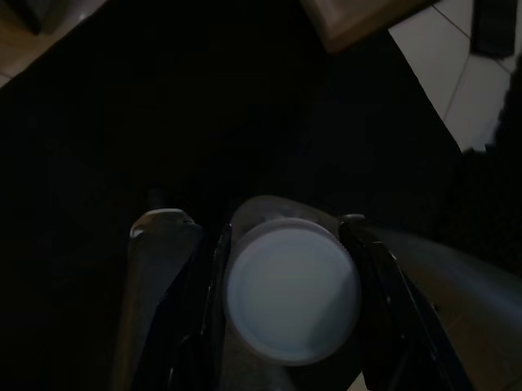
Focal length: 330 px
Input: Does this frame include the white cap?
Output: Yes
